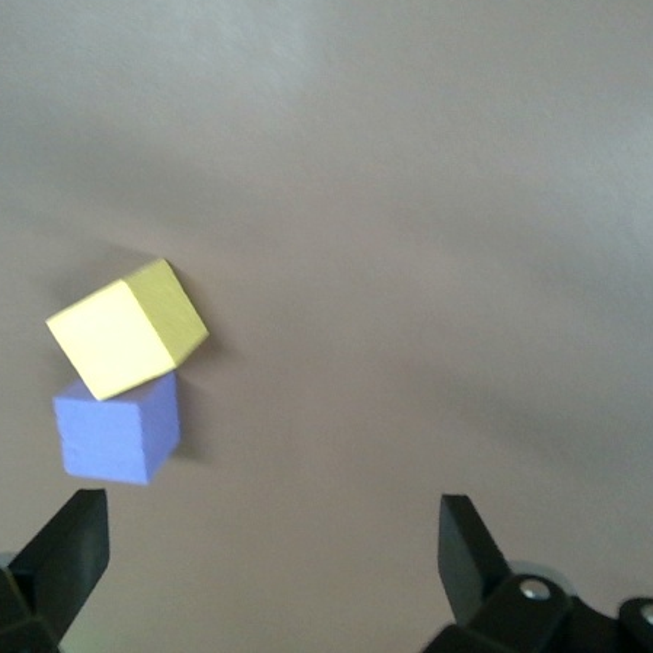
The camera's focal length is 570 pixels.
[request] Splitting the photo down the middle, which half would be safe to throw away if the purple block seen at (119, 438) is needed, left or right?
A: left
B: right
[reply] B: right
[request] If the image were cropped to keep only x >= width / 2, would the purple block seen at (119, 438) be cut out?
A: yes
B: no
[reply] A: yes
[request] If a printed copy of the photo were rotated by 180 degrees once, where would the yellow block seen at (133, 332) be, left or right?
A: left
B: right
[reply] B: right
